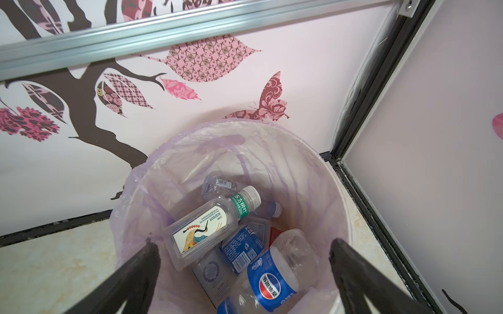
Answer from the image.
The axial distance from the jaws to the label at (212,220) is 130 millimetres.
To center on the lilac bag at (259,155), the arm must translate right.
To reach the label at (212,220), the hand has to go left.
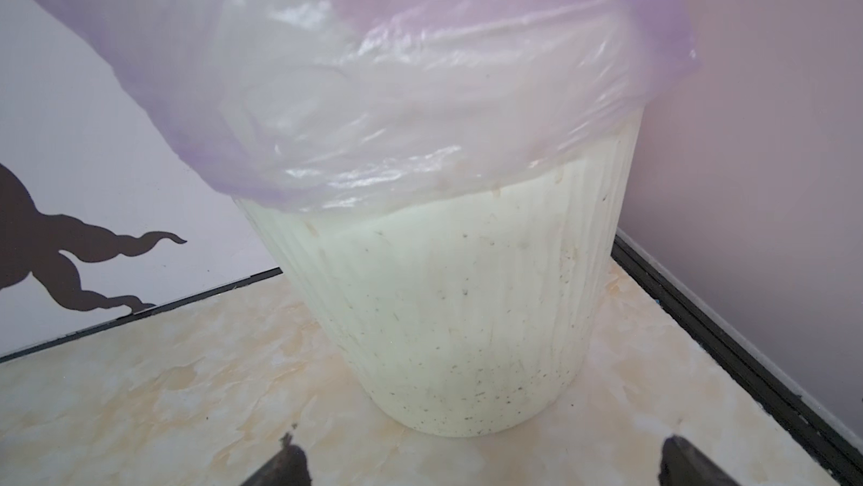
The axial distance from the jaws to the lilac bag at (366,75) is 38 millimetres.
To center on the lilac bag, the arm must translate left.
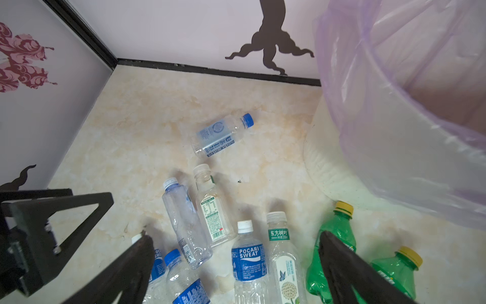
The axial distance from the jaws to the blue-capped bottle at (225,132) is 309 millimetres.
To center on the blue-capped bottle at (225,132), the arm must translate left.
